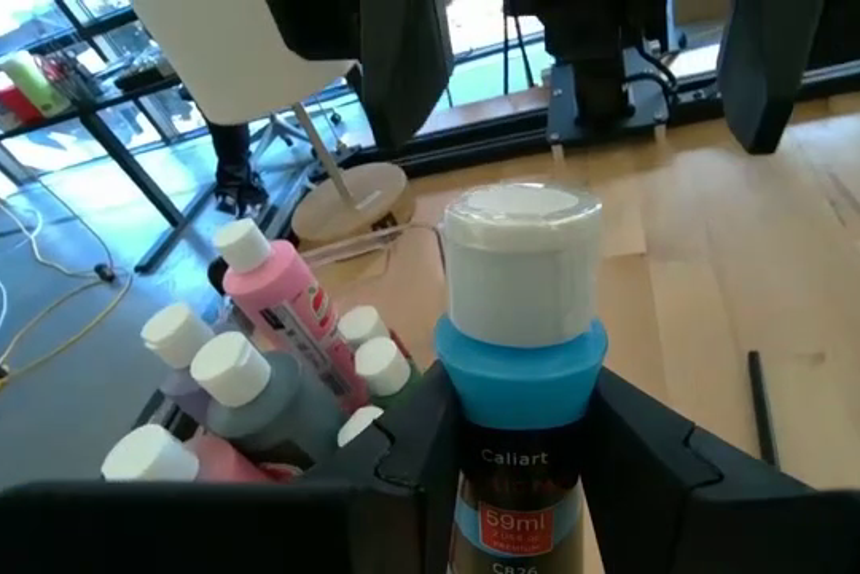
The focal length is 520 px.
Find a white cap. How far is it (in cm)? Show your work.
Pixel: (230, 369)
Endpoints: (207, 344), (257, 395)
Apparent size = √((257 - 207)² + (395 - 344)²) = 71 px
True size ≈ 3.2 cm
Distance = focal length × true size / apparent size = 520 × 3.2 / 71 = 23.4 cm
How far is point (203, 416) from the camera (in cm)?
26.2
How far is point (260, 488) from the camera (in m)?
0.036
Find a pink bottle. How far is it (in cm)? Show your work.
Pixel: (273, 287)
Endpoints: (268, 337), (322, 291)
Apparent size = √((322 - 268)² + (337 - 291)²) = 71 px
True size ≈ 4.4 cm
Distance = focal length × true size / apparent size = 520 × 4.4 / 71 = 32.2 cm
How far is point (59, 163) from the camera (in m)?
3.672
